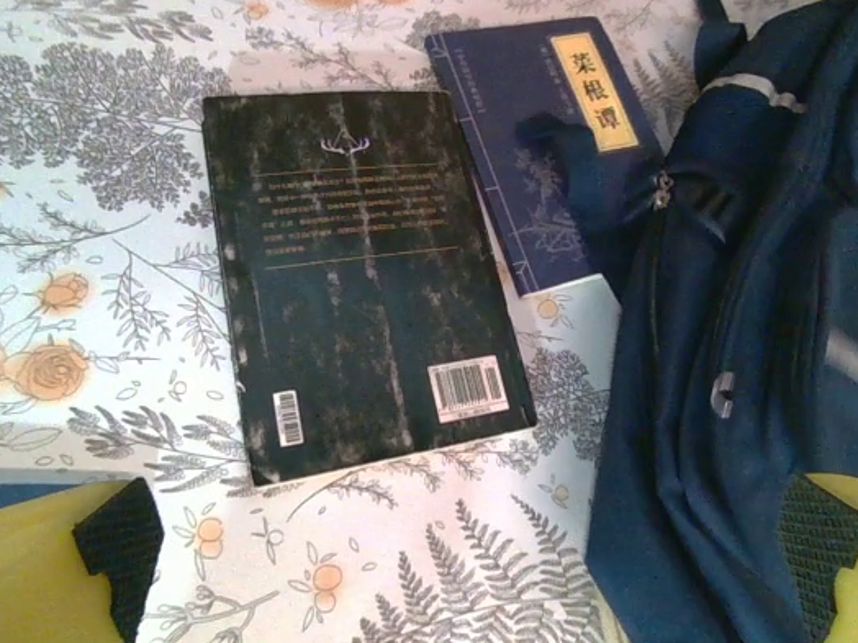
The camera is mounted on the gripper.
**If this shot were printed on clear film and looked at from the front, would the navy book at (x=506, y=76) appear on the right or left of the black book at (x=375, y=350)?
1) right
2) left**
1

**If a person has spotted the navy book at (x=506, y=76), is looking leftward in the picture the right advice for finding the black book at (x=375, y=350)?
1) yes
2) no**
1

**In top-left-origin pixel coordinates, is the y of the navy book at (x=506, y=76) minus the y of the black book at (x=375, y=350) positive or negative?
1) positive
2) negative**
2

